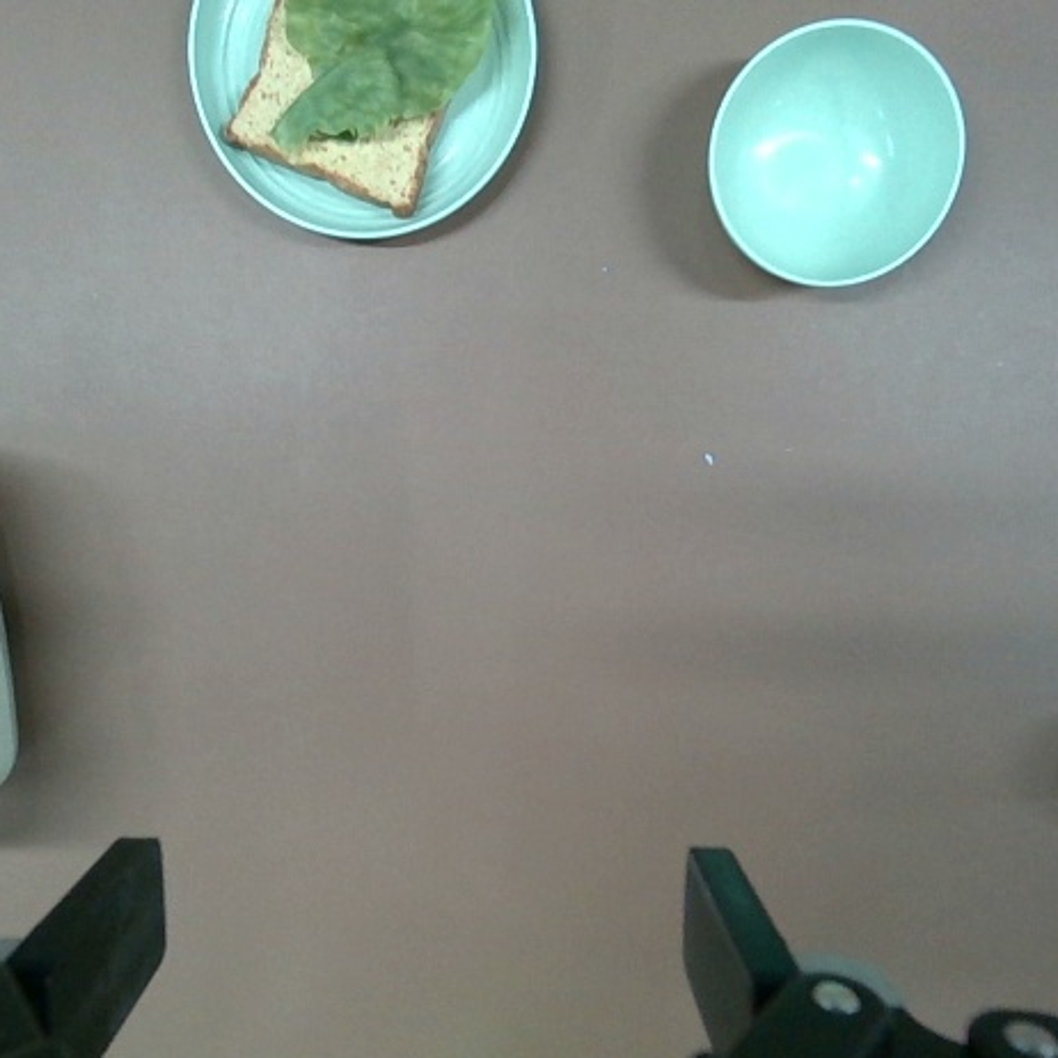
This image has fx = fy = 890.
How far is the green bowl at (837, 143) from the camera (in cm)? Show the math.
Physical size ≈ 13.2 cm
Edge pixels: (711, 152), (962, 152)
Size in pixels = 962 - 711 = 251 px
Distance = focal length * physical size / size in pixels = 890 * 13.2 / 251 = 46.8 cm
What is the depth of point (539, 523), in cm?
56.6
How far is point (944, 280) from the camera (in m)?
0.529
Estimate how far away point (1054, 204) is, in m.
0.519
